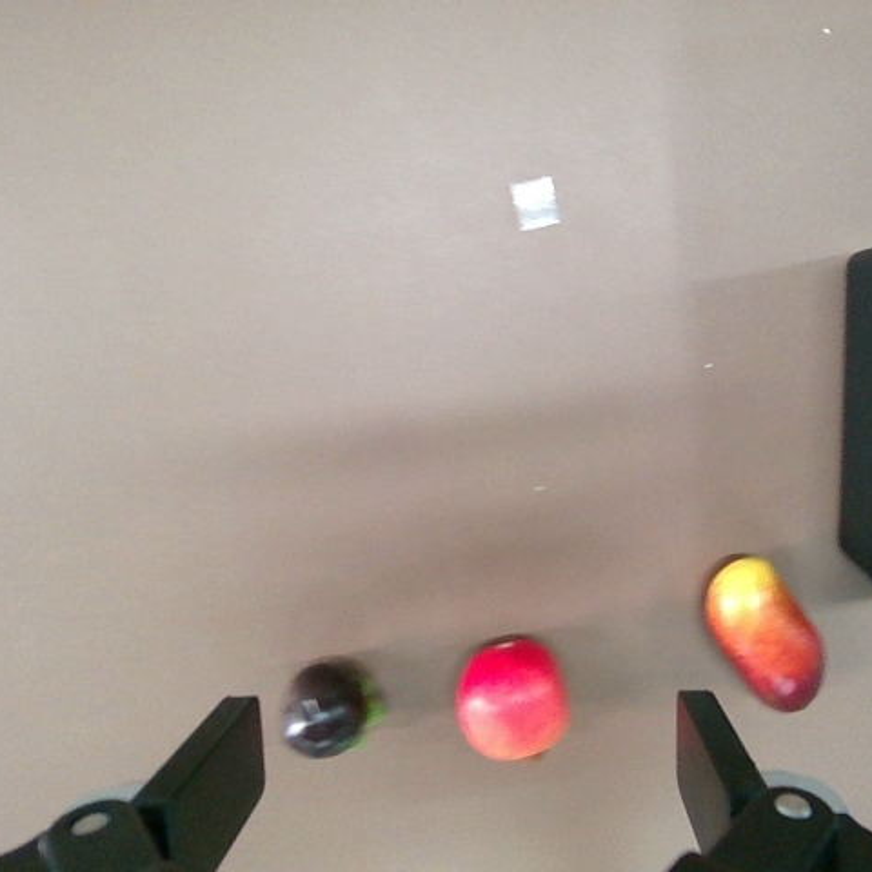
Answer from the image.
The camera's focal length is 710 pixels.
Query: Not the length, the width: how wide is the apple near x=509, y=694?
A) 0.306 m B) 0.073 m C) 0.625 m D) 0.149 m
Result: B
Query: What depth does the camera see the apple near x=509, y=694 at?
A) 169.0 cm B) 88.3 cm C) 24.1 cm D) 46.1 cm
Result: D
